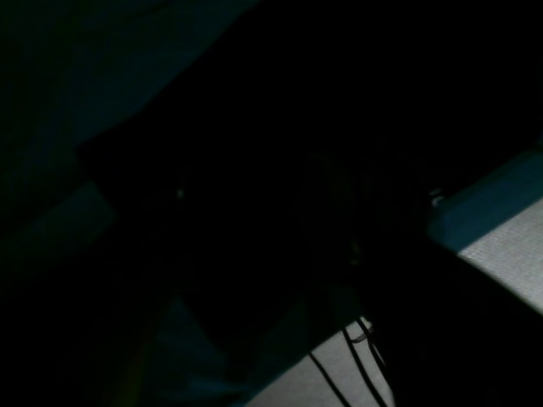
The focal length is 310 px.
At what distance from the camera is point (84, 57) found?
18.4cm

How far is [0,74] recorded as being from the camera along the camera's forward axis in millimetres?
184

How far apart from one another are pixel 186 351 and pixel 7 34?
0.22 metres

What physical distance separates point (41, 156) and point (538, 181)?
0.31 m

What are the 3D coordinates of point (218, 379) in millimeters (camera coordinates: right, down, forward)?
(-35, 116, 200)

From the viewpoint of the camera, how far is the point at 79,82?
18.5cm

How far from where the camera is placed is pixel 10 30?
0.18m

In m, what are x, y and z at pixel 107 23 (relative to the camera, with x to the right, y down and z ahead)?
(-0.098, -0.107, 0.183)

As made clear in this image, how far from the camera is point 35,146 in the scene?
0.19 m

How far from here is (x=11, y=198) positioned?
188mm

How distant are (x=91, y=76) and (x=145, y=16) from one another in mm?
48

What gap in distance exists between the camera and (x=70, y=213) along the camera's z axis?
0.19m

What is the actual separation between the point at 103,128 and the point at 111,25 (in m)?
0.06

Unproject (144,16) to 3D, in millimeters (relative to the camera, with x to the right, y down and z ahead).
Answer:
(-75, -111, 182)

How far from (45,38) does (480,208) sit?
0.28 meters

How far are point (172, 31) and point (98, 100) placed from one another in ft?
0.20

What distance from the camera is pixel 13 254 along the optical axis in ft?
0.62

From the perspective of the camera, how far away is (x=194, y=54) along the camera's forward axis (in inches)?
7.24
